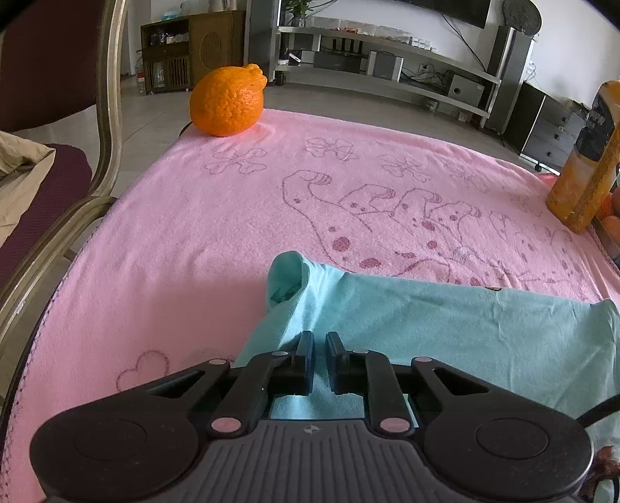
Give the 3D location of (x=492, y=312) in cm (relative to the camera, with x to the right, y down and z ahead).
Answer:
(12.9, 2.9, 17.8)

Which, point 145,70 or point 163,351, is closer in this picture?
point 163,351

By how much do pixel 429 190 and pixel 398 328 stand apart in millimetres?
185

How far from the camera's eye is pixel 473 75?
1.468 m

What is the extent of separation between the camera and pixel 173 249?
0.193 m

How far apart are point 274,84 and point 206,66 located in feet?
1.708

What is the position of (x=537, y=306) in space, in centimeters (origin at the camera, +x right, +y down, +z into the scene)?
(18.7, 2.8, 18.6)

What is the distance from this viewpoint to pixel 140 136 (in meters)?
1.138

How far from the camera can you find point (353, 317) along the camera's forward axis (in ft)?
0.546

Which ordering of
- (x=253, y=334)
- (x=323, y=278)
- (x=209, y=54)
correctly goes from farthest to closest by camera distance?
1. (x=209, y=54)
2. (x=323, y=278)
3. (x=253, y=334)

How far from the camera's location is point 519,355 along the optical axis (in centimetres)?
15.6

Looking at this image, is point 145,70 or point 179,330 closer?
point 179,330

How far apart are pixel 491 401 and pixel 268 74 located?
7.202ft

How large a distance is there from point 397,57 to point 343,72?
0.386 meters

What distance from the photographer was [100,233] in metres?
0.195

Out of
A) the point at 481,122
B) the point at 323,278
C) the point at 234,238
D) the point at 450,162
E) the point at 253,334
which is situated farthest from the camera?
the point at 481,122

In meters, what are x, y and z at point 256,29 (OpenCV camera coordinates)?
(-0.379, -1.648, 1.400)

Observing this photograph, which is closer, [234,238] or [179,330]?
[179,330]

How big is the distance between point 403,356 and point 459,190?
23.5cm

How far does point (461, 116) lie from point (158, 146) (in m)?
2.045

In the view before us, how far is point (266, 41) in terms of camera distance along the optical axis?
147.2 cm

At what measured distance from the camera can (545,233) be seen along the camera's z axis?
27.4 centimetres

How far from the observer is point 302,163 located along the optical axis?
11.27 inches
